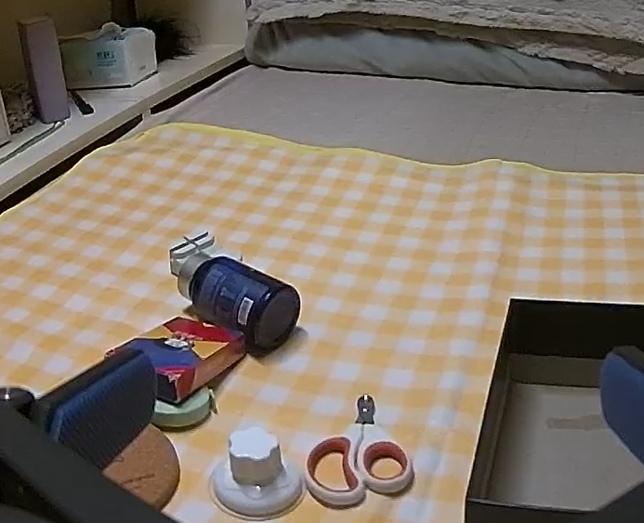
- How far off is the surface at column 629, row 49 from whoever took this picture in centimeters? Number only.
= 89.8
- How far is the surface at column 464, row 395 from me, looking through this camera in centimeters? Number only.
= 44.3
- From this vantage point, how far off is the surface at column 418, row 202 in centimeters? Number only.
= 70.1
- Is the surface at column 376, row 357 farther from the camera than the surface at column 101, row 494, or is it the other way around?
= surface at column 376, row 357
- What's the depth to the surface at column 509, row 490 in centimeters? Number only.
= 35.4
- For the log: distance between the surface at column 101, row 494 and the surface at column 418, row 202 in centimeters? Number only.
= 64.5
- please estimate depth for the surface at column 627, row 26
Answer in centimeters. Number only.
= 87.0
